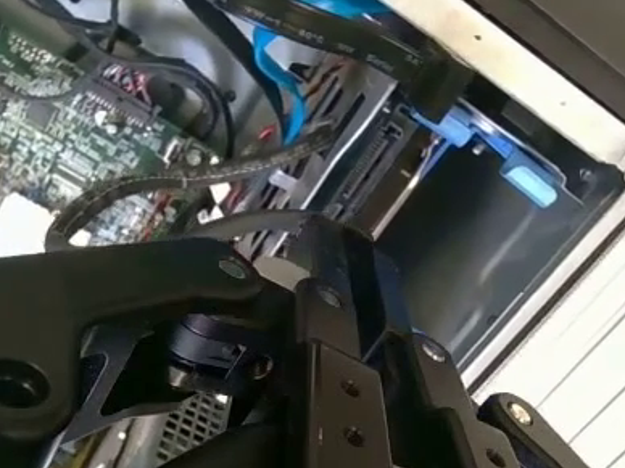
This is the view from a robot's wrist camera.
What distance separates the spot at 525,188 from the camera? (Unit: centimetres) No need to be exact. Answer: Roughly 18 cm from the viewpoint.
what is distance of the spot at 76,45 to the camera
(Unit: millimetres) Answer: It's roughly 302 mm from the lens.
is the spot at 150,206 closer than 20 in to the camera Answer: Yes
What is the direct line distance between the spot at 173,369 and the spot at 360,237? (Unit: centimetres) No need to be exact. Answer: I get 6 cm.
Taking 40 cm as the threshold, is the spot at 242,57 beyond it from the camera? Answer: No
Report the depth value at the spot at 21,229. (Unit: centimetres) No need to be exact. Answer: Maybe 33 cm.
